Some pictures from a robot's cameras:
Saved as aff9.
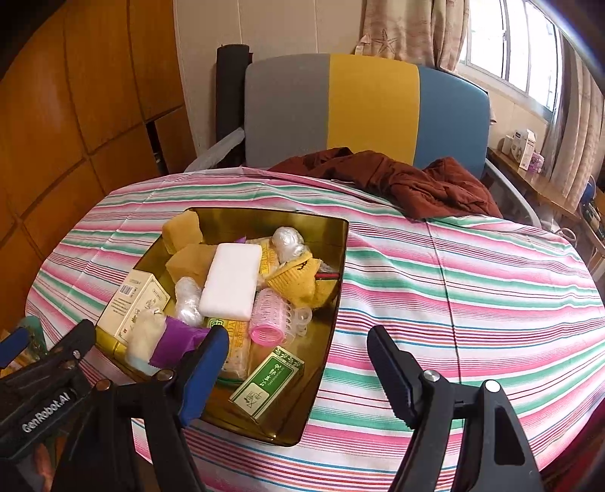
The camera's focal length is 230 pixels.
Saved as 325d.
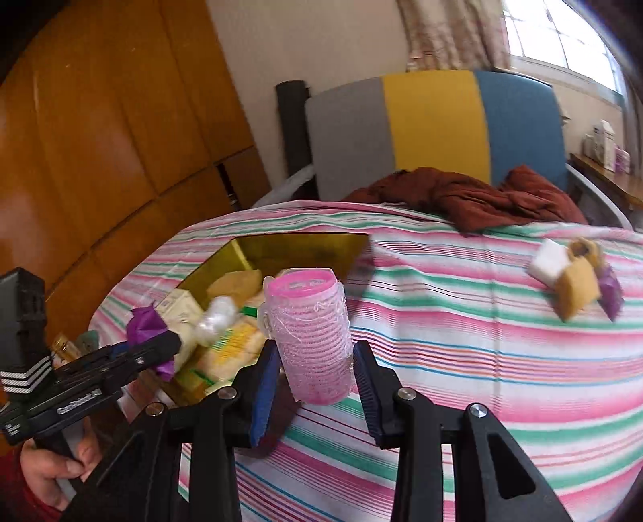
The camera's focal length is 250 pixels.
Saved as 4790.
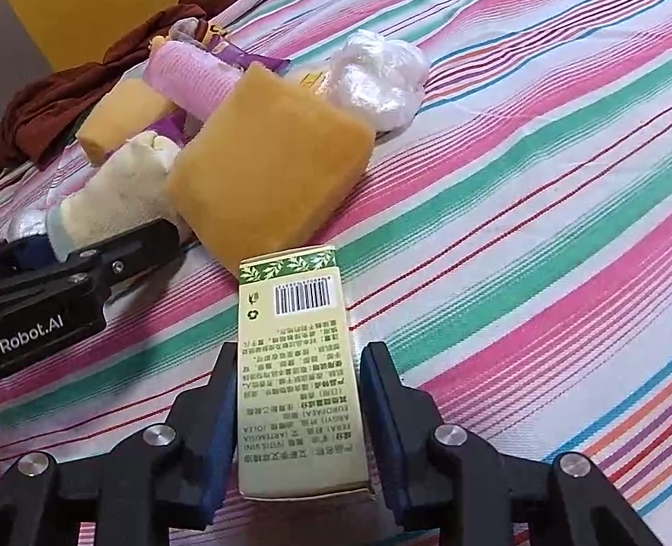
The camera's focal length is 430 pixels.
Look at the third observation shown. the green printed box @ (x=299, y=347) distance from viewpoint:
0.11 m.
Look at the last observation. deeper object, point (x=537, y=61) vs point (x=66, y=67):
Point (x=66, y=67).
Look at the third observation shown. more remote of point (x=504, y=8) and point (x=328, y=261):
Point (x=504, y=8).
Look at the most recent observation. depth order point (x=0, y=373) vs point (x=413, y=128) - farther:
Point (x=413, y=128).
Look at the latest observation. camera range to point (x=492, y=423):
0.11 m.
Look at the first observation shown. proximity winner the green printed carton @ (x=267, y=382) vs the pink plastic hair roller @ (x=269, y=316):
The green printed carton.
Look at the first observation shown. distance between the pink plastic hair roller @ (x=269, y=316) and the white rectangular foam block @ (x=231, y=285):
0.06 m.
